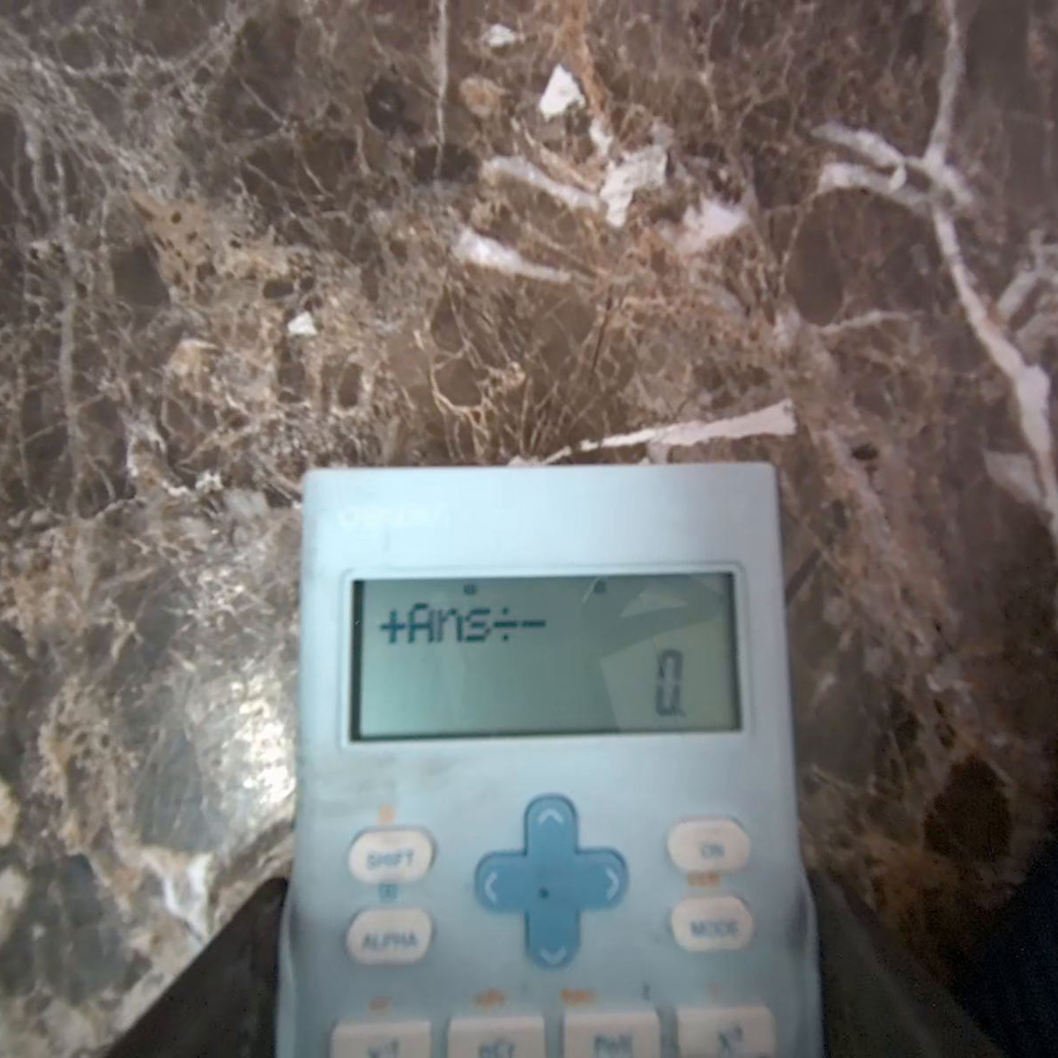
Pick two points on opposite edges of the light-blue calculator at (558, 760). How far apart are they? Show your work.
True size ~ 7.4 cm
Edges: (297, 760), (793, 760)
Size in the image = 793 - 297 = 496 px
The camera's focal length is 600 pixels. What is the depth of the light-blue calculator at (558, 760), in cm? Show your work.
Distance = focal length * true size / size in the image = 600 * 7.4 / 496 = 9.0 cm
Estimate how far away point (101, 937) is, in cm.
9.9
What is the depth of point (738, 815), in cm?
8.8
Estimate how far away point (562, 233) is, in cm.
11.7
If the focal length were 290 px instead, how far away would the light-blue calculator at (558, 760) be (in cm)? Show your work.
Distance = focal length * true size / size in the image = 290 * 7.4 / 496 = 4.3 cm
